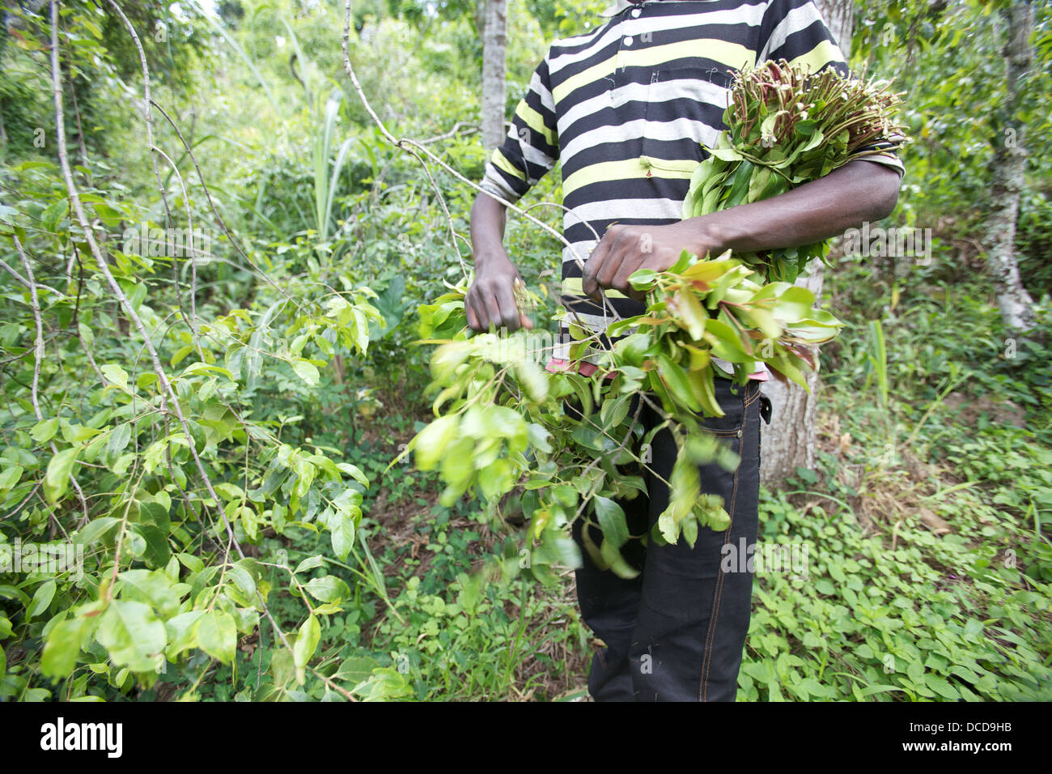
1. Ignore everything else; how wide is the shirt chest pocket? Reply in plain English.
The estimated width of the shirt chest pocket is 13 cm.
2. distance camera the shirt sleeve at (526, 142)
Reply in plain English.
The picture puts the shirt sleeve at (526, 142) at a depth of 85 cm.
